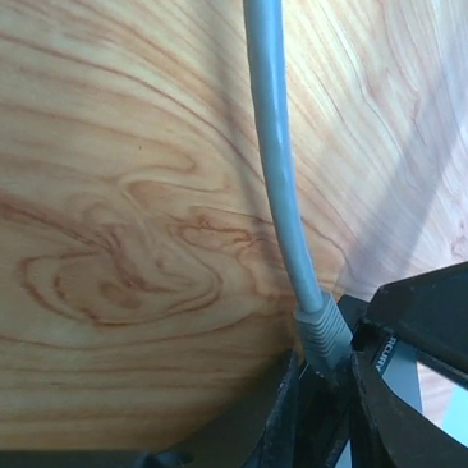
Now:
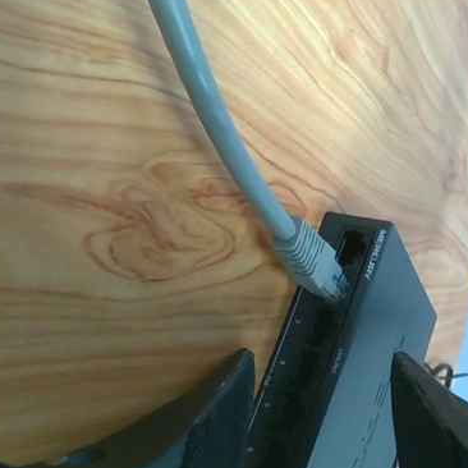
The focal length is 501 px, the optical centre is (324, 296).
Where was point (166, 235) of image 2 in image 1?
[135, 270]
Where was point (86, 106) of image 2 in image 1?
[50, 92]
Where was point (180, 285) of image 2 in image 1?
[144, 333]
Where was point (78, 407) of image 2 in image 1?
out of view
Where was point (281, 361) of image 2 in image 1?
moved
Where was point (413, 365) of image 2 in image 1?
on the gripper
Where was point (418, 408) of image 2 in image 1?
on the gripper
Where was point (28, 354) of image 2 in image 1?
out of view
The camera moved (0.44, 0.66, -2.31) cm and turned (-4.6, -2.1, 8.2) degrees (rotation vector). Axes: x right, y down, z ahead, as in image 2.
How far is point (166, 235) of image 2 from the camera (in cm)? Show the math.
Same point in image 1: (135, 270)
Lens distortion: small
Without the rotation = (135, 270) rotated by (4.6, 2.1, -8.2) degrees = (150, 256)
Disparity in y = 256 - 235 = 21 px
Pixels from centre = 256 - 296 = -40 px
Depth = (focal length · move down - pixels from centre · move ahead) / disparity = (501 · 0.66 - (-40) · (-2.31)) / 21 = (330.66 - 92.4) / 21 = 238.26 / 21 = 11.3 cm
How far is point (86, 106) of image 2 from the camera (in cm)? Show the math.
Same point in image 1: (50, 92)
Lens distortion: small
Without the rotation = (50, 92) rotated by (4.6, 2.1, -8.2) degrees = (35, 89)
Disparity in x = 35 - 86 = -51 px
Pixels from centre = 35 - 324 = -289 px
Depth = (focal length · move right - pixels from centre · move ahead) / disparity = (501 · 0.44 - (-289) · (-2.31)) / (-51) = (220.44 - 667.59) / (-51) = -447.15 / (-51) = 8.8 cm
